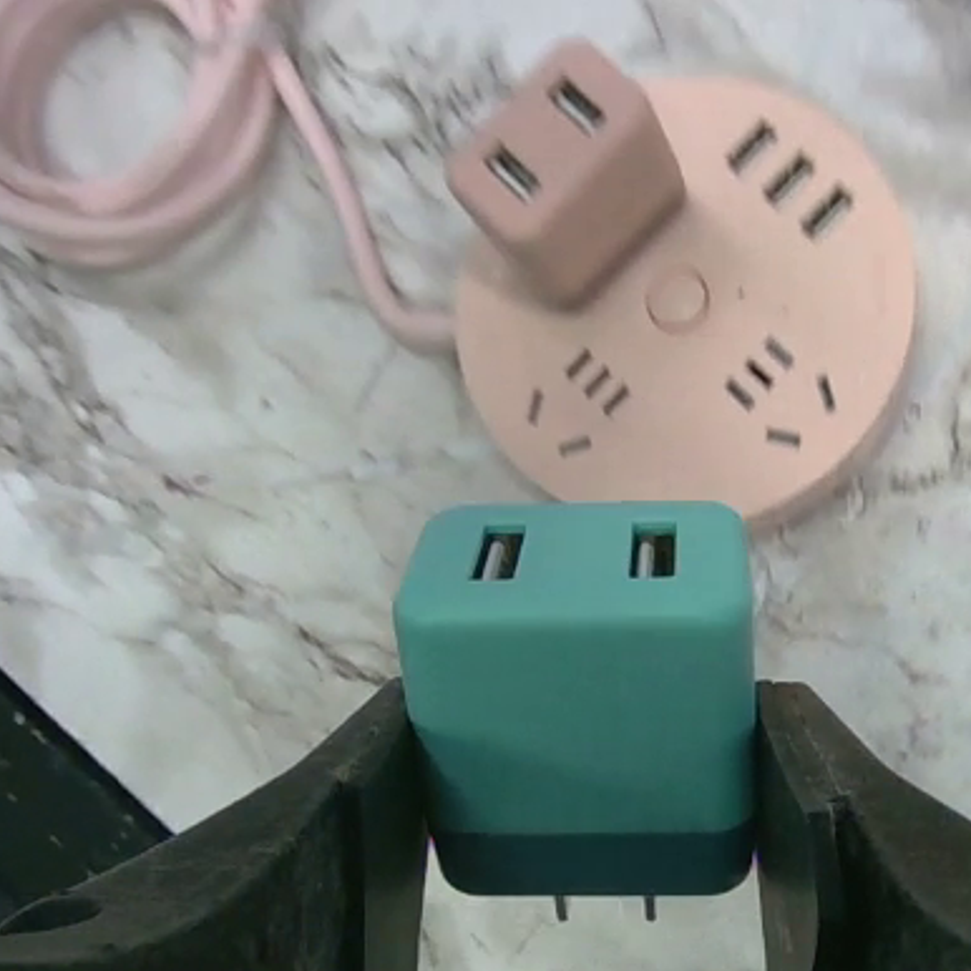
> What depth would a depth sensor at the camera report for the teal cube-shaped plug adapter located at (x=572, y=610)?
The camera is 4.6 inches from the teal cube-shaped plug adapter located at (x=572, y=610).
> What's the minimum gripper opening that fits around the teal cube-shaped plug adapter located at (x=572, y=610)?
Something like 1.5 inches.
